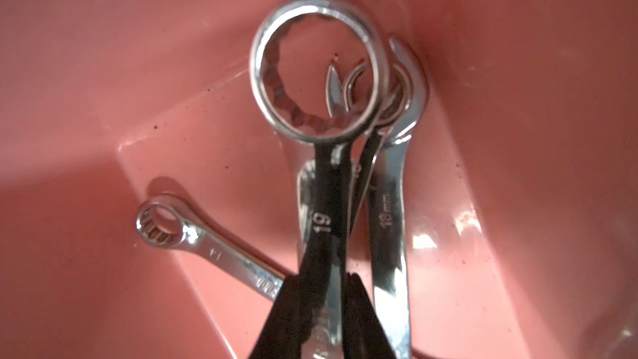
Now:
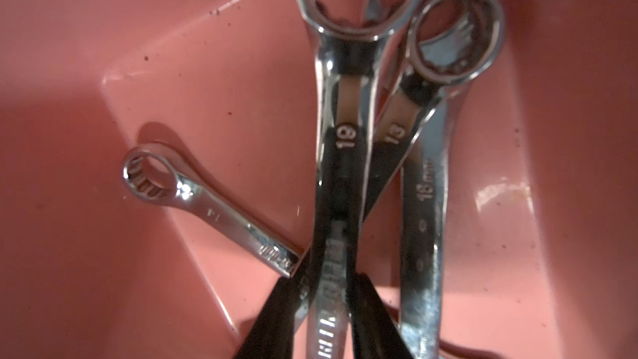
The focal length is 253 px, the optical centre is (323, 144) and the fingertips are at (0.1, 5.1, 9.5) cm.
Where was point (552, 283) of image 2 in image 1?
[509, 291]
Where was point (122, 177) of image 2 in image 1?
[136, 228]
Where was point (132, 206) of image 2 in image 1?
[143, 252]
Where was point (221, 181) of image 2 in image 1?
[221, 224]
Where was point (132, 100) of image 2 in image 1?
[144, 161]
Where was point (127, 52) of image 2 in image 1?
[139, 123]
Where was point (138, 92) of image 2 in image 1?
[148, 154]
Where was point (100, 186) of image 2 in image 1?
[115, 236]
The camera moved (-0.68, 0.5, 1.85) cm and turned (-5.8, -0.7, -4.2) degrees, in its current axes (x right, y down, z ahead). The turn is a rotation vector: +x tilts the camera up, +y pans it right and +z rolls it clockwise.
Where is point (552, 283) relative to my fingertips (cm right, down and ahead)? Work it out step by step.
Same point in image 1: (509, 291)
Lens distortion: small
Corrected for the turn = (509, 291) rotated by (5.8, 0.7, 4.2) degrees = (494, 272)
Shift in x = 494 − 552 = -58 px
Pixels from centre = 494 − 323 = 171 px
Depth = (focal length × move right − pixels from centre × move ahead) ÷ shift = (253 × (-0.68) − 171 × 1.85) ÷ (-58) = (-172.04 − 316.35) ÷ (-58) = -488.39 ÷ (-58) = 8.4 cm
Right of the camera ≈ 7.7 cm
Down from the camera ≈ 4.3 cm
Offset = (right, down, depth) − fingertips = (7.7, 4.3, 8.4) − (0.1, 5.1, 9.5) = (7.6, -0.8, -1.1) cm
Would closing now pinch that exact spot? no
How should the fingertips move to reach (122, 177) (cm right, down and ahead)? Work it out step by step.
Same point in image 1: (136, 228)
Lens distortion: small
Corrected for the turn = (136, 228) rotated by (5.8, 0.7, 4.2) degrees = (141, 187)
Shift in x = 141 − 122 = 19 px
Pixels from centre = 141 − 323 = -182 px
Depth = (focal length × move right − pixels from centre × move ahead) ÷ shift = (253 × (-0.68) − (-182) × 1.85) ÷ 19 = (-172.04 − (-336.7)) ÷ 19 = 164.66 ÷ 19 = 8.7 cm
Right of the camera = (x − centre x) × depth ÷ focal length = (122 − 323) × 8.7 ÷ 253 = -6.9 cm
Down from the camera = (y − centre y) × depth ÷ focal length = (177 − 144) × 8.7 ÷ 253 = 1.1 cm
Offset = (right, down, depth) − fingertips = (-6.9, 1.1, 8.7) − (0.1, 5.1, 9.5) = (-7.0, -4.0, -0.8) cm
Would closing now pinch that exact spot? no
